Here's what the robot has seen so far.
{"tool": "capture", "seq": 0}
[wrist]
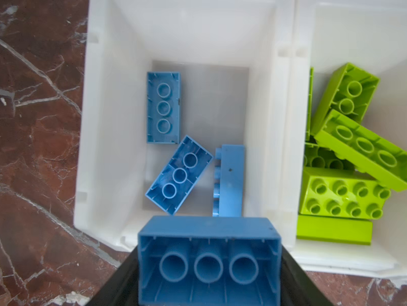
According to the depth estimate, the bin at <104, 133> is 110 mm from the camera.
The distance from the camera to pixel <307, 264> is 133 mm.
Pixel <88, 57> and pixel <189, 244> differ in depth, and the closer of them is pixel <189, 244>.
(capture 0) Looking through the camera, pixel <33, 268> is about 191 mm away.
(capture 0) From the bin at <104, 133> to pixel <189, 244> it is 81 mm.
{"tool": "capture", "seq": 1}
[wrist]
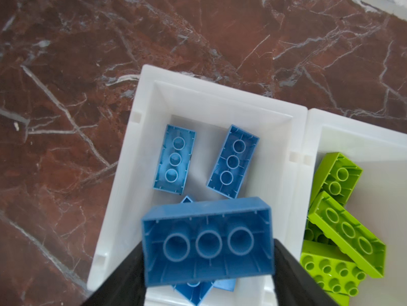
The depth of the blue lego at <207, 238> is 91 mm.
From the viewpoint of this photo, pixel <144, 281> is 88 mm away.
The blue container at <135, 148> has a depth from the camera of 116 mm.
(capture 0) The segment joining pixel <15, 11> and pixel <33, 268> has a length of 257 mm.
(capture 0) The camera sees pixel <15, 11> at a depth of 188 mm.
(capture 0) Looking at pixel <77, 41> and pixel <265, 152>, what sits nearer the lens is pixel <265, 152>.
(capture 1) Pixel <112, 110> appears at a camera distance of 195 mm.
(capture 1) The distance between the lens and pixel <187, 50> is 201 mm.
